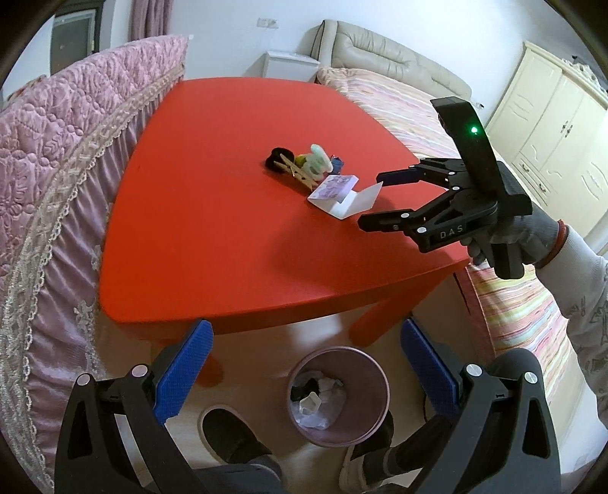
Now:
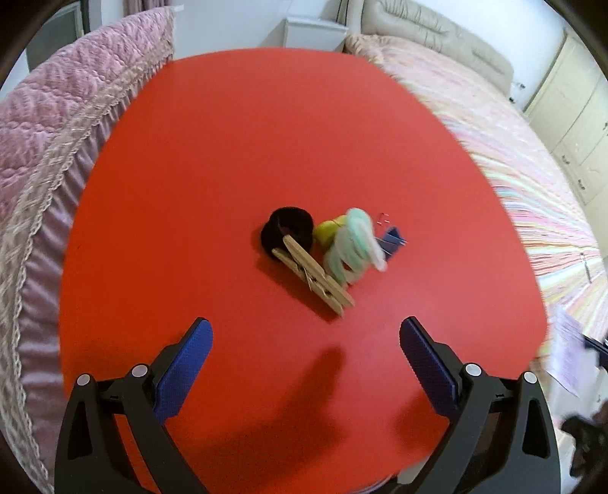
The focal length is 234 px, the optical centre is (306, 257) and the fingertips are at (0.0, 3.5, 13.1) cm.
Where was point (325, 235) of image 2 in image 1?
[300, 160]
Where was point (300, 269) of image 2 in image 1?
[289, 169]
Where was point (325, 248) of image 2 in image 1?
[301, 164]
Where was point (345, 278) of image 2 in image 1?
[313, 177]
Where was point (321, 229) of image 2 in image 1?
[298, 157]
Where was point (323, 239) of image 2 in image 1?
[299, 162]
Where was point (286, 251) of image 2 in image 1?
[281, 162]
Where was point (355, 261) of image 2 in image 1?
[318, 166]
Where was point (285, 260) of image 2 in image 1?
[281, 164]
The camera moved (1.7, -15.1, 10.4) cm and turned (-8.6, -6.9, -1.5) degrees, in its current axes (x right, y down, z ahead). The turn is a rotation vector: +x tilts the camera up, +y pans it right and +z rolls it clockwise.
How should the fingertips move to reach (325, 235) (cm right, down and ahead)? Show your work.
Match in image 1: (300, 160)
Lens distortion: too large to triangulate
Depth ≈ 15.5 cm
Right of the camera = (x - centre x) × depth / focal length = (325 - 306) × 15.5 / 234 = 1.3 cm
Down from the camera = (y - centre y) × depth / focal length = (235 - 257) × 15.5 / 234 = -1.5 cm
From the fingertips = (right, down, depth) - fingertips = (1.3, -1.5, 15.5) - (0.0, 3.5, 13.1) = (1.3, -5.0, 2.4) cm
Is that point where the fingertips would close? no
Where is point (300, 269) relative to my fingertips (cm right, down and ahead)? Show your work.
Match in image 1: (289, 169)
Lens distortion: small
Corrected for the turn = (289, 169) rotated by (8.6, 6.9, 1.5) degrees = (320, 126)
Shift in y = 126 - 269 = -143 px
Pixels from centre = 126 - 257 = -131 px
Depth = (focal length × move down - pixels from centre × move ahead) / shift = (234 × (-15.1) - (-131) × 10.4) / (-143) = (-3533.4 - (-1362.4)) / (-143) = -2171 / (-143) = 15.2 cm
Right of the camera = (x - centre x) × depth / focal length = (300 - 306) × 15.2 / 234 = -0.4 cm
Down from the camera = (y - centre y) × depth / focal length = (269 - 257) × 15.2 / 234 = 0.8 cm
From the fingertips = (right, down, depth) - fingertips = (-0.4, 0.8, 15.2) - (0.0, 3.5, 13.1) = (-0.4, -2.7, 2.1) cm
Is that point where the fingertips would close? no
